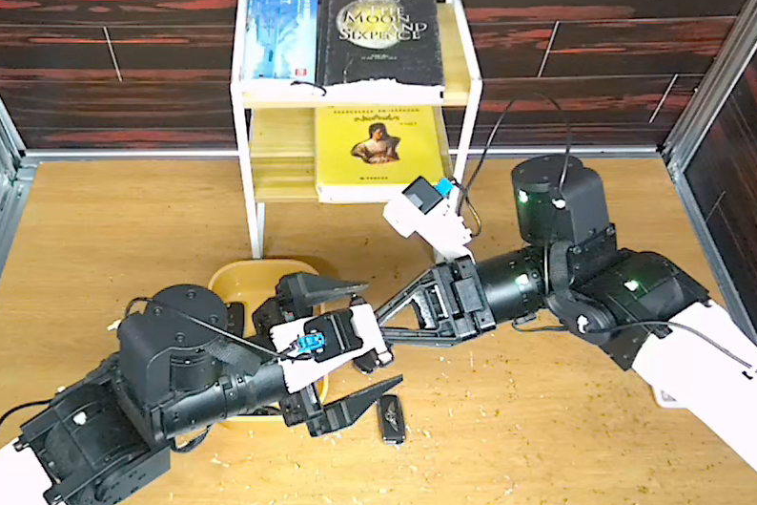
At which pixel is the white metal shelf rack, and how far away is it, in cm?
(276, 123), 107.6 cm
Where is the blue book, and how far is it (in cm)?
(284, 31), 89.4 cm
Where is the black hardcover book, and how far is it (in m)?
(367, 31), 0.884 m
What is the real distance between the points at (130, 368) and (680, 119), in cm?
110.0
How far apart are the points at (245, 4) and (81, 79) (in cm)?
36.5
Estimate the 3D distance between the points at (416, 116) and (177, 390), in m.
0.644
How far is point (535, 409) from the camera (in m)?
0.942
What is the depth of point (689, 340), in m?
0.492
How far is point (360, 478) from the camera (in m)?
0.882
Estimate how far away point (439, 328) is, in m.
0.575
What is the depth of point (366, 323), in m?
0.508
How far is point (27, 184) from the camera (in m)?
1.217
